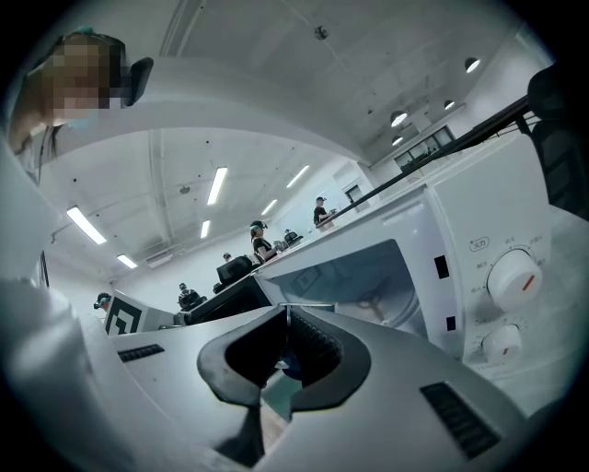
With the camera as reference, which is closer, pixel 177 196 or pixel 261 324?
pixel 261 324

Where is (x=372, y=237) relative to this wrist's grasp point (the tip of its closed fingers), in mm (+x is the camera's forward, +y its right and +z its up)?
(16, 83, 51)

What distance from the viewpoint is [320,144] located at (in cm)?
222.9

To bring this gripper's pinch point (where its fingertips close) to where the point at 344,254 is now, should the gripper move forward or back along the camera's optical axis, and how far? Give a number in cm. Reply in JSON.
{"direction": "forward", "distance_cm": 4.3}

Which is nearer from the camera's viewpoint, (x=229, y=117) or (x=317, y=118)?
(x=229, y=117)

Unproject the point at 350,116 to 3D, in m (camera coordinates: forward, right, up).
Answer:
(2.504, 1.338, 2.750)

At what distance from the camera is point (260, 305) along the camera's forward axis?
30.5 centimetres

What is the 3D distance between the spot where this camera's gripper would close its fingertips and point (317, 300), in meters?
0.343

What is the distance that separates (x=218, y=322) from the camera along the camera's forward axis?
0.235ft

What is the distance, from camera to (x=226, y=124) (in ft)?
3.428

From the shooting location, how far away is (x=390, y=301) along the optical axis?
0.770ft

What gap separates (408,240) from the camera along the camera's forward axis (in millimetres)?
101

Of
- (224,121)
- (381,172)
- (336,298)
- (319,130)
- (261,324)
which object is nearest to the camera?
(261,324)

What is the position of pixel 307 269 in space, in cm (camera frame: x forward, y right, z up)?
(44.7, 5.1, -11.2)

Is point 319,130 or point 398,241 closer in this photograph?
point 398,241

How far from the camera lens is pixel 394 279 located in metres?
0.282

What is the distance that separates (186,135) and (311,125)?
2132 mm

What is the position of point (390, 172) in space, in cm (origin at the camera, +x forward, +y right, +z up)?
(421.8, 359.3, 229.2)

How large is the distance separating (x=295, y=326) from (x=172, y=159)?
127.17 inches

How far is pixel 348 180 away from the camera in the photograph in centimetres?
453.5

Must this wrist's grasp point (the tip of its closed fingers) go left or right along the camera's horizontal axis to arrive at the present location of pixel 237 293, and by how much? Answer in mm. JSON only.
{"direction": "left", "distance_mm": 116}

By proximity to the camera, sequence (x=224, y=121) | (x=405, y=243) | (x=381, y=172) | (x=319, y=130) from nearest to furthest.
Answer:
(x=405, y=243) → (x=224, y=121) → (x=319, y=130) → (x=381, y=172)

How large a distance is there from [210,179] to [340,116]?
334.1 centimetres

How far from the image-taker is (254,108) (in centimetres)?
107.6

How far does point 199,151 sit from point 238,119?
5.848 feet

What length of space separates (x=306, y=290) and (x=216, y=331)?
0.373m

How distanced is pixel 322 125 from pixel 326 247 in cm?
287.5
